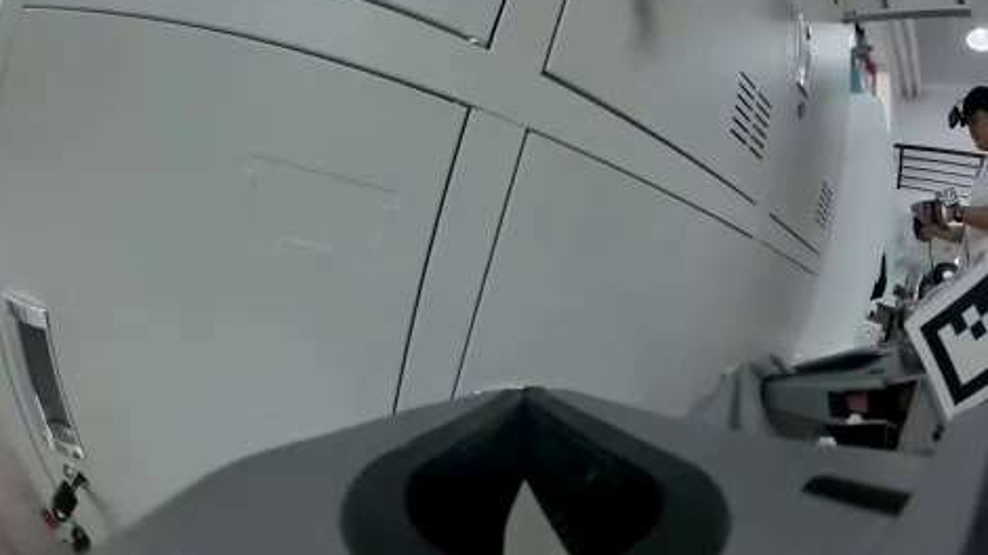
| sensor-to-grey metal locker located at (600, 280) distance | 193 millimeters |
